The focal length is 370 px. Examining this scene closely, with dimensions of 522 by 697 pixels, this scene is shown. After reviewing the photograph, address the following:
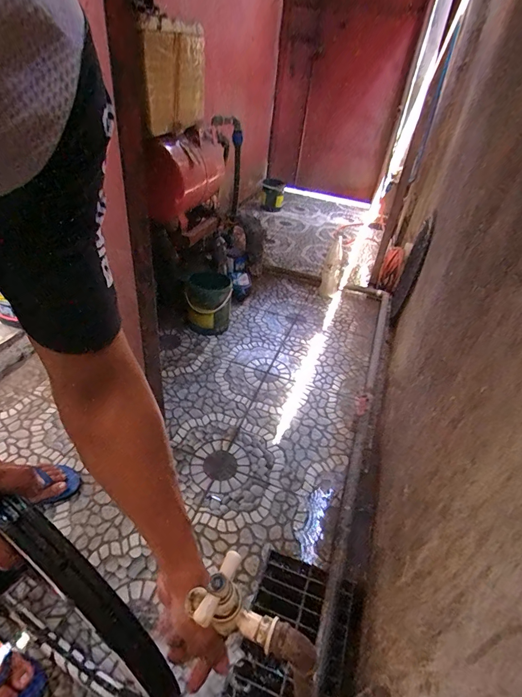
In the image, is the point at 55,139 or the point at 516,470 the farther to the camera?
the point at 516,470

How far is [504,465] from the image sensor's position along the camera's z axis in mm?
380

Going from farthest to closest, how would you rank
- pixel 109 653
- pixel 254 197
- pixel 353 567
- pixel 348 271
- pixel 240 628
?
1. pixel 254 197
2. pixel 348 271
3. pixel 353 567
4. pixel 109 653
5. pixel 240 628

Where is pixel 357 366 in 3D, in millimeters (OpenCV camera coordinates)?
(350, 67, 1334)

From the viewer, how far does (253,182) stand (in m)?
2.648

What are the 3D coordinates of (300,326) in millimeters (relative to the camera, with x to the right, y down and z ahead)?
(164, -90, 1526)

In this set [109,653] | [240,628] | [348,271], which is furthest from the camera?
[348,271]

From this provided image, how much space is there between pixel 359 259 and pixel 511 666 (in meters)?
2.001

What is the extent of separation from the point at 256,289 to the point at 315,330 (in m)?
0.361

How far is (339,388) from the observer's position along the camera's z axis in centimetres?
125.7

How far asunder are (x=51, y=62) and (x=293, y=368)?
46.35 inches

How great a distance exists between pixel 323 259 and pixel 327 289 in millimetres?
372

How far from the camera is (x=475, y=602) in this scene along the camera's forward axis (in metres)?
0.356

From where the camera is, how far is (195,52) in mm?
1261

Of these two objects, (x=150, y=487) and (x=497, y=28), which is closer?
(x=150, y=487)

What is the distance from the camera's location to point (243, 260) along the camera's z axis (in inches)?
69.14

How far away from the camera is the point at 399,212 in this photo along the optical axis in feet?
7.052

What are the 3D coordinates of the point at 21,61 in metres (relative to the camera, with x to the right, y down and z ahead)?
(-0.117, -0.140, 0.179)

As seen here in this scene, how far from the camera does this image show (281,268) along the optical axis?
1.892m

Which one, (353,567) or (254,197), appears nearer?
(353,567)

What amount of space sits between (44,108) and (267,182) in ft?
8.811

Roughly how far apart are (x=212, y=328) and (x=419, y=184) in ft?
4.215

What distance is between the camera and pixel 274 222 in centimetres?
244.8
